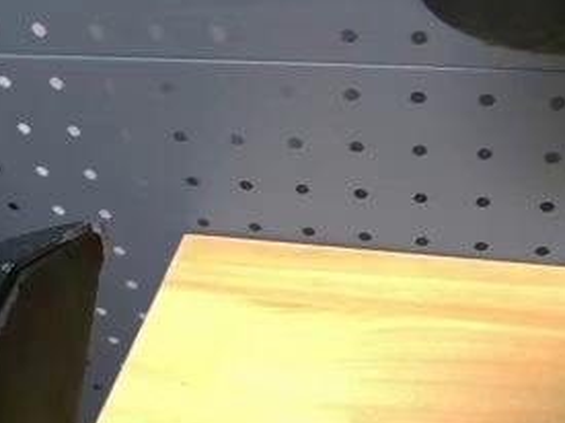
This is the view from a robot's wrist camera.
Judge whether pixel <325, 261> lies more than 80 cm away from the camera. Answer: Nope.
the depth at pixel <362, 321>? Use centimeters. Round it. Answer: 33 cm.
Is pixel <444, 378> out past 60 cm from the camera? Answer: Nope.
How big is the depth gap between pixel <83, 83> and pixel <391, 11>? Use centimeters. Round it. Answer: 7 cm.
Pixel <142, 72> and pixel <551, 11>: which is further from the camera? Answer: Pixel <142, 72>.
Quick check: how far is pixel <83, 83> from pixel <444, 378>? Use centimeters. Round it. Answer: 19 cm.
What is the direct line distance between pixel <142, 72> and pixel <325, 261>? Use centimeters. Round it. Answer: 11 cm.
